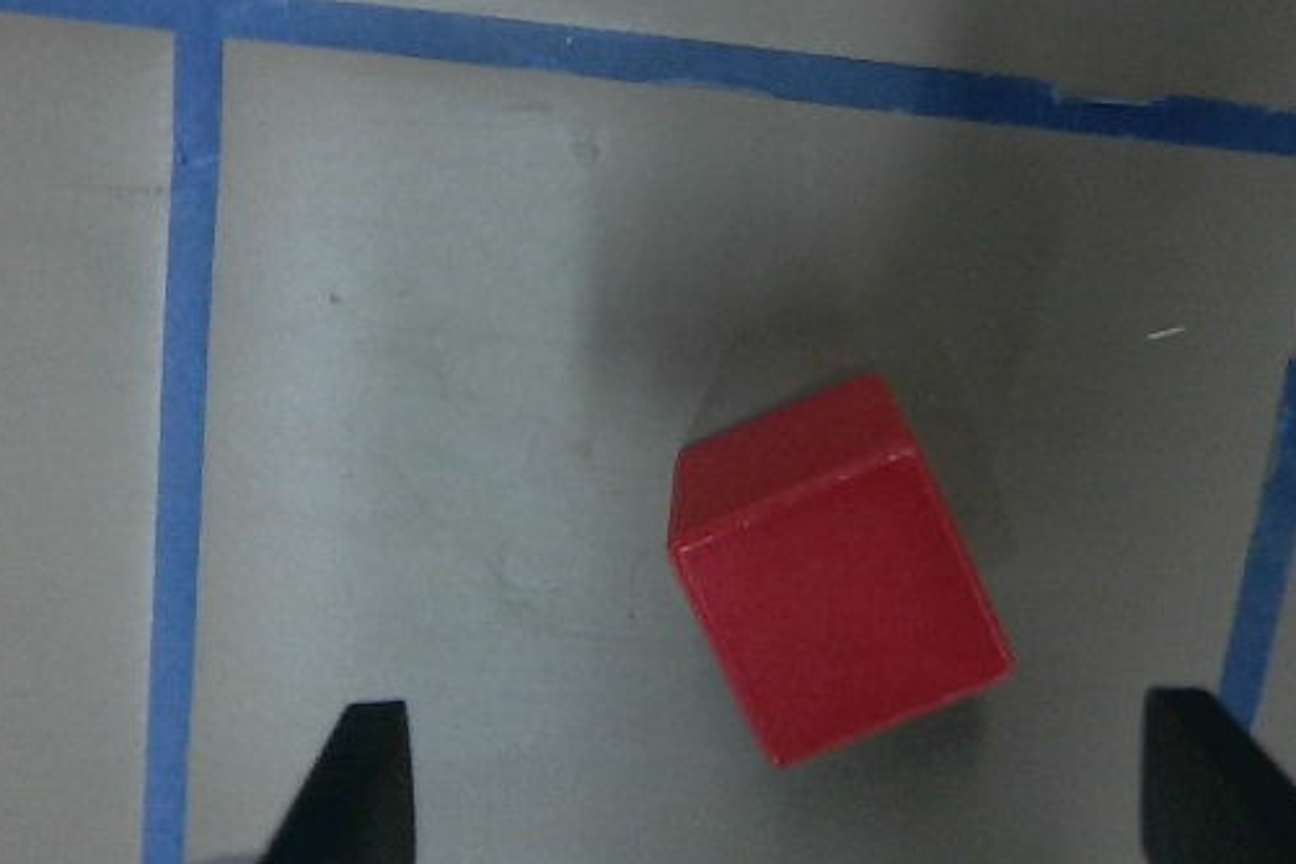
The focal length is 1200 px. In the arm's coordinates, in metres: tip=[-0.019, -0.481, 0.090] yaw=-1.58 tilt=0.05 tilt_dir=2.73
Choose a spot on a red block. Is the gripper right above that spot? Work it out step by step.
Red block: pixel (831, 583)
Spot straight below the gripper: (752, 571)
Error right in the image ≈ 0.014 m
Error up in the image ≈ -0.002 m
Image right, in the arm's axes = (cos(yaw), sin(yaw)) = (cos(-1.58), sin(-1.58)) = (-0.009, -1.000)
Image up, in the arm's axes = (-sin(yaw), cos(yaw)) = (1.000, -0.009)
Move = error right × image right + error up × image up = 0.014 × (-0.009, -1.000) + (-0.002) × (1.000, -0.009) = (-0.002, -0.014) m
New position = tip + move = (-0.019, -0.481) + (-0.002, -0.014) = (-0.021, -0.495) m
Distance to move = √((-0.002)² + (-0.014)²) = 0.014 m
Lined up (within 0.02 m)? 0.014 < 0.02, so yes
